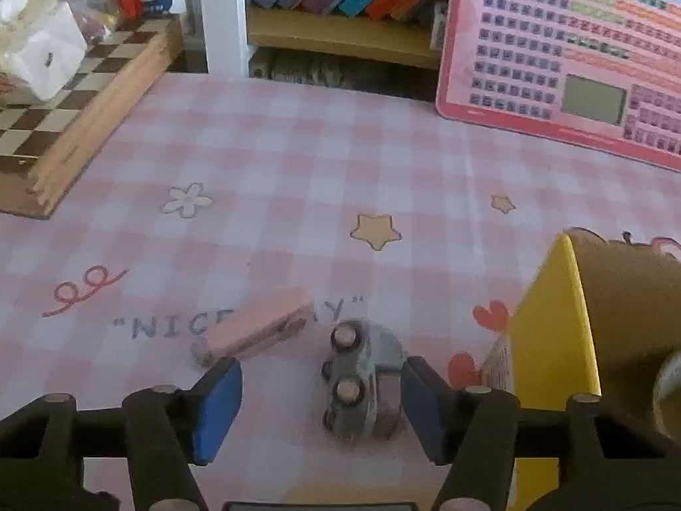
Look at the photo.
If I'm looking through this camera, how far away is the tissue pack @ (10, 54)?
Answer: 31.1 centimeters
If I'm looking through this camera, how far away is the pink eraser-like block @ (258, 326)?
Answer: 26.4 centimeters
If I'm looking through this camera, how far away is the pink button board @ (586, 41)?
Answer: 38.6 centimeters
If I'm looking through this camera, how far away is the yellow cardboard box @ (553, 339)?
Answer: 18.0 centimeters
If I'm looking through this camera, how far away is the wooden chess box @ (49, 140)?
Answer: 33.1 centimeters
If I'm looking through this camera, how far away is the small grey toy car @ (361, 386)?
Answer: 22.3 centimeters
